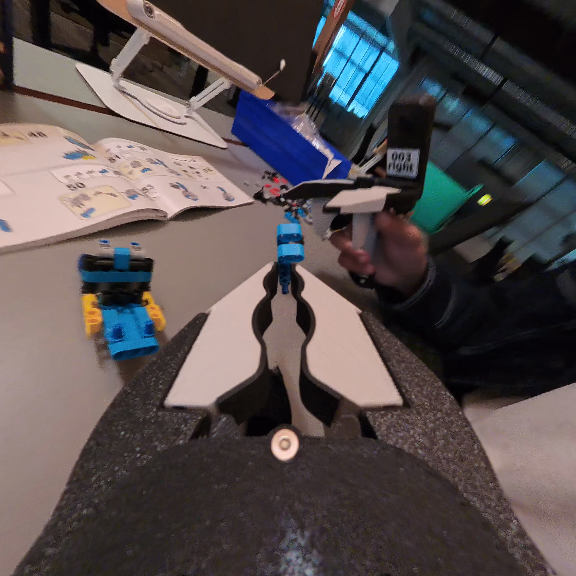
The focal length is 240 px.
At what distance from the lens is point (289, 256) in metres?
0.138

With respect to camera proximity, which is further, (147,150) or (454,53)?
(454,53)

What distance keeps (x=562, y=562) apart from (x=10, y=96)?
0.671 metres

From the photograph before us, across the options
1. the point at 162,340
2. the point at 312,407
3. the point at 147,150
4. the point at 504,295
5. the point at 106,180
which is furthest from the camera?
the point at 504,295

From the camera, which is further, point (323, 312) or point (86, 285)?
point (86, 285)

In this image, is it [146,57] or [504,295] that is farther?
[146,57]

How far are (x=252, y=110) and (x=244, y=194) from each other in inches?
12.16

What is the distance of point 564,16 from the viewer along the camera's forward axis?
2.478 m

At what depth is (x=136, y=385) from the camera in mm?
67

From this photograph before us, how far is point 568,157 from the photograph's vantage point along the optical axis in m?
4.309

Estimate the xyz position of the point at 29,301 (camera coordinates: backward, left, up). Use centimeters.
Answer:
(-14.9, 16.0, -0.9)

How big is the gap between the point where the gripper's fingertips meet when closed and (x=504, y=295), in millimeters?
370

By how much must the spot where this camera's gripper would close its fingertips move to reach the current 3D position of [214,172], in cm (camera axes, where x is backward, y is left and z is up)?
(-25.9, 12.5, 18.3)

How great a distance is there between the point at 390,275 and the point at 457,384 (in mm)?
206

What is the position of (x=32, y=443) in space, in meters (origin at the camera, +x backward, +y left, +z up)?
(-0.113, 0.119, -0.073)

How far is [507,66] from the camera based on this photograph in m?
3.722

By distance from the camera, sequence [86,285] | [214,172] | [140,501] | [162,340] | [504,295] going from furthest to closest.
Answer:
[214,172] > [504,295] > [162,340] > [86,285] > [140,501]

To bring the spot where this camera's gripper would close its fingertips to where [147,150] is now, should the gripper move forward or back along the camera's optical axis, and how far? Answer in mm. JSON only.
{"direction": "forward", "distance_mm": 166}

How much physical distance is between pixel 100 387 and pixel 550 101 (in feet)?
20.391

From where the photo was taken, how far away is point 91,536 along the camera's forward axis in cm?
4.0

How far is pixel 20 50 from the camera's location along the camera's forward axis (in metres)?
0.340

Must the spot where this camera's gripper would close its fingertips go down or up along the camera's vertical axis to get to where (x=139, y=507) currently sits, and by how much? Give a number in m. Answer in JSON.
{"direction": "down", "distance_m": 0.053}

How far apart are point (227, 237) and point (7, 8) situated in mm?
283

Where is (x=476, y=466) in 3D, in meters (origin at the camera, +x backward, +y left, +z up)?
(-0.052, -0.040, -0.038)

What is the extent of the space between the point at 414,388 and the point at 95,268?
0.599 feet

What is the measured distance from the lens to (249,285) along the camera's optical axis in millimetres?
111

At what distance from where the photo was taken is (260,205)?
42.7cm
